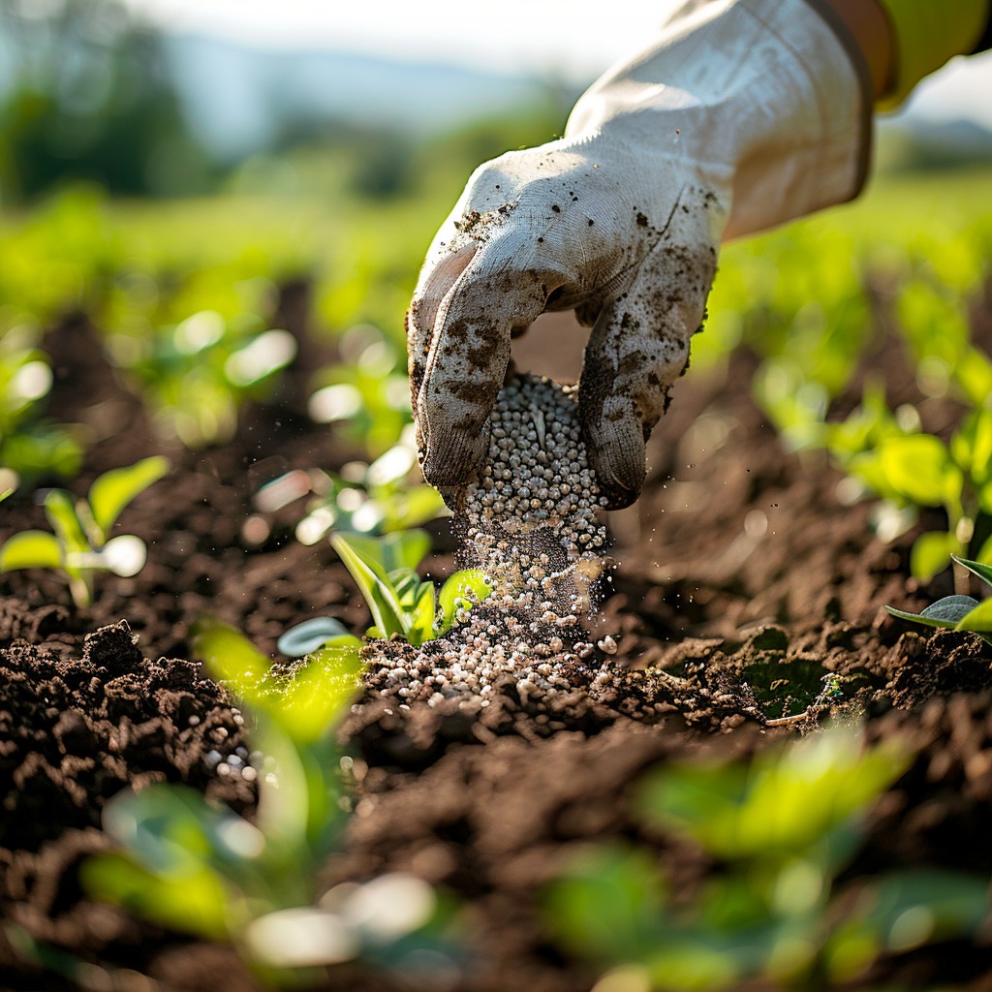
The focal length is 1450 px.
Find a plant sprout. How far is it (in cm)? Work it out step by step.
Pixel: (275, 843)
Edges: (195, 632), (314, 977)
Span in pixels = √((314 - 195)² + (977 - 632)²) = 365 px
Actual span ≈ 8.6 cm
Depth = focal length × actual span / span in pixels = 1450 × 8.6 / 365 = 34.2 cm
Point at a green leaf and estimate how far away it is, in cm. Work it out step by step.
Pixel: (778, 798)
Edges: (649, 813), (901, 773)
Span in pixels = √((901 - 649)² + (813 - 773)²) = 255 px
Actual span ≈ 5.8 cm
Depth = focal length × actual span / span in pixels = 1450 × 5.8 / 255 = 33.0 cm
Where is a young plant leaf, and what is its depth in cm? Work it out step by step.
Pixel: (372, 587)
Edges: (339, 533), (403, 635)
Span in pixels = √((403 - 339)² + (635 - 533)²) = 120 px
Actual span ≈ 4.0 cm
Depth = focal length × actual span / span in pixels = 1450 × 4.0 / 120 = 48.3 cm
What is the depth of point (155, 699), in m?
0.456
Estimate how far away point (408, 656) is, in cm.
47.8
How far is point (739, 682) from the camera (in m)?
0.493
